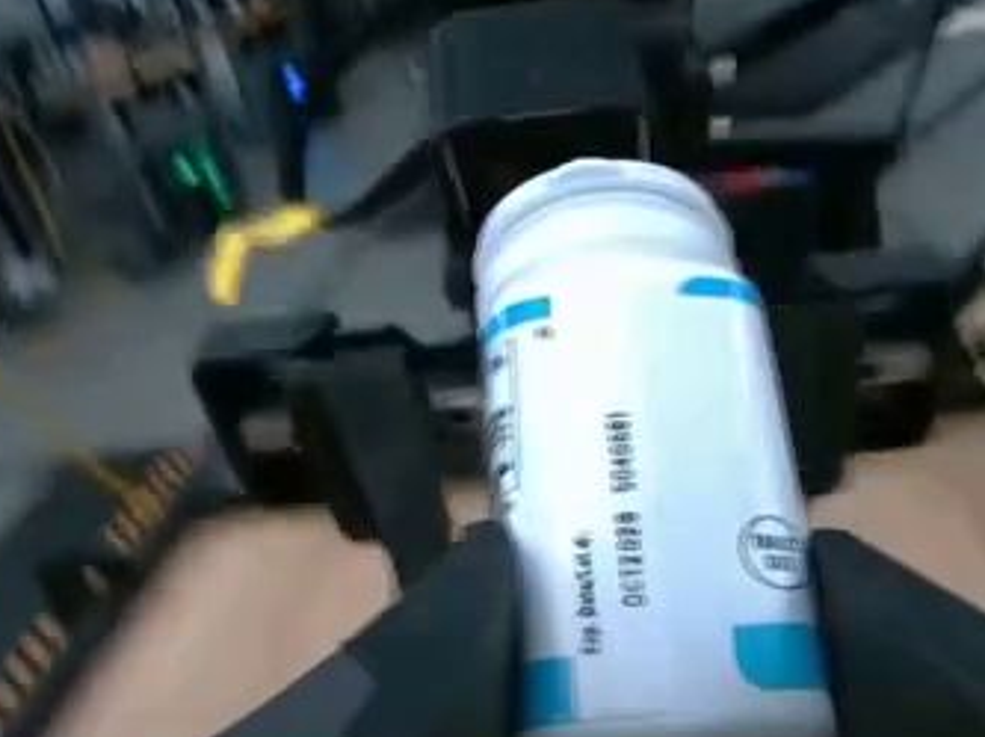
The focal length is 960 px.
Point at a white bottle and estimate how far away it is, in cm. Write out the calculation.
Location: (646, 489)
Edges: (494, 503), (794, 475)
Span in the image = √((794 − 494)² + (503 − 475)²) = 301 px
Actual span ≈ 3.3 cm
Distance from the camera = focal length × actual span / span in the image = 960 × 3.3 / 301 = 10.5 cm
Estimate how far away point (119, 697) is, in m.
0.569
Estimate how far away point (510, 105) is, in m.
0.195
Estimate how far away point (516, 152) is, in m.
0.198
